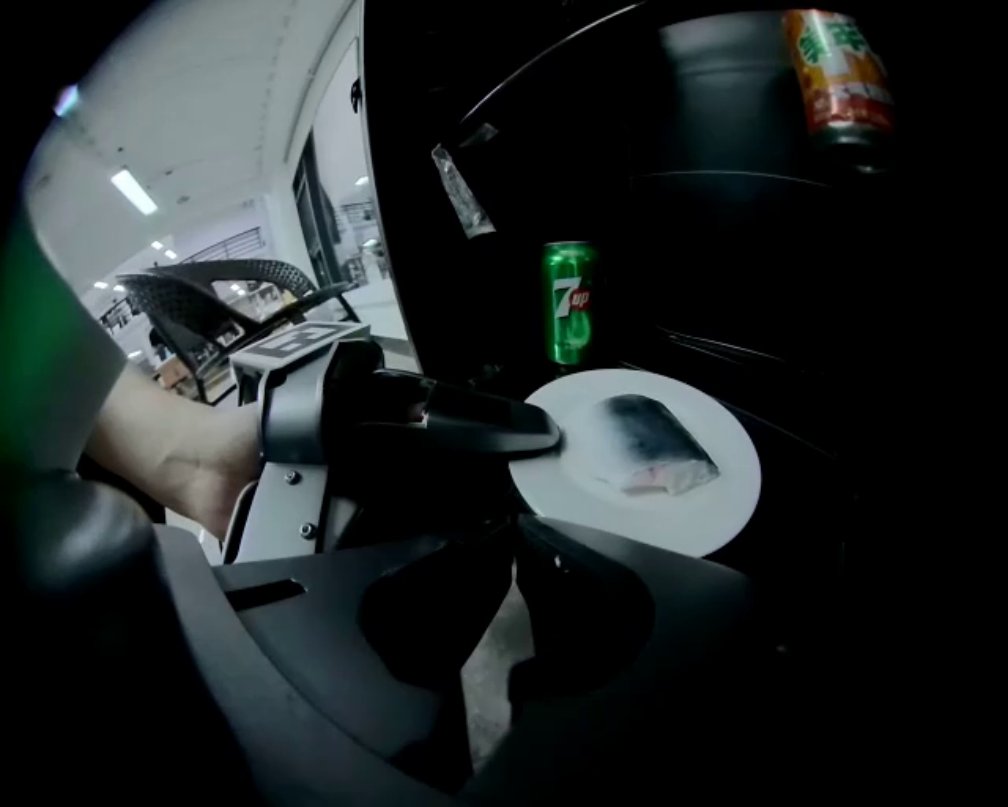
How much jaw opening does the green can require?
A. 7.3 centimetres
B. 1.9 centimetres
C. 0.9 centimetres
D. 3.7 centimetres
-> D. 3.7 centimetres
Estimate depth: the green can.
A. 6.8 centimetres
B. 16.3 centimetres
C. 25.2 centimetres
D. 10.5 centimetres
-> B. 16.3 centimetres
